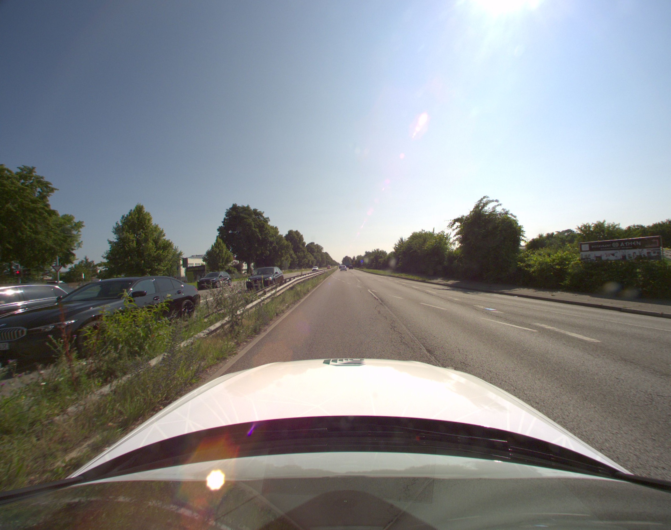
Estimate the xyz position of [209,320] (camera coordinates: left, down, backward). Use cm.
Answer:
(306, 132, -588)

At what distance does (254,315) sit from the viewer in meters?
5.65

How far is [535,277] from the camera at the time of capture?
51.8ft

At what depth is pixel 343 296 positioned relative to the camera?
488 inches

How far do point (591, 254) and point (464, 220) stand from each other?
857 cm

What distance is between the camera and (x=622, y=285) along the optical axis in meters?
11.6

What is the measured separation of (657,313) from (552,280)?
6398mm

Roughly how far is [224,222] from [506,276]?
5740 centimetres

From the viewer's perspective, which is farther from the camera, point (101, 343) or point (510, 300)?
point (510, 300)

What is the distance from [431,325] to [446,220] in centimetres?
1696

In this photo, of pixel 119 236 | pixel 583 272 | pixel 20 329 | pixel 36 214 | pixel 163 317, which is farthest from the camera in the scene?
pixel 119 236

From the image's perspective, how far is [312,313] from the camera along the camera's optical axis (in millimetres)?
7993

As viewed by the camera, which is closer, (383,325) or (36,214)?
(383,325)

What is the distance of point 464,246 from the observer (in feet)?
70.4

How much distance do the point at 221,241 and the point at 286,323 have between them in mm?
45558

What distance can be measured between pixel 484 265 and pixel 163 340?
21481mm

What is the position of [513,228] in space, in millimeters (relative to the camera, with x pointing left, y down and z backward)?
(-12961, -2562, -18804)

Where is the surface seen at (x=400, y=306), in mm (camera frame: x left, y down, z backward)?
(-2188, 1554, -9166)

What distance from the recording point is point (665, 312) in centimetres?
832

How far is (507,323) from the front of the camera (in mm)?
6619

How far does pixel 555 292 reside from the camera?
517 inches

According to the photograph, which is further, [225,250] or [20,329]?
[225,250]

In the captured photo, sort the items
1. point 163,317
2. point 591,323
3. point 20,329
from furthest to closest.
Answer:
point 591,323 > point 20,329 > point 163,317
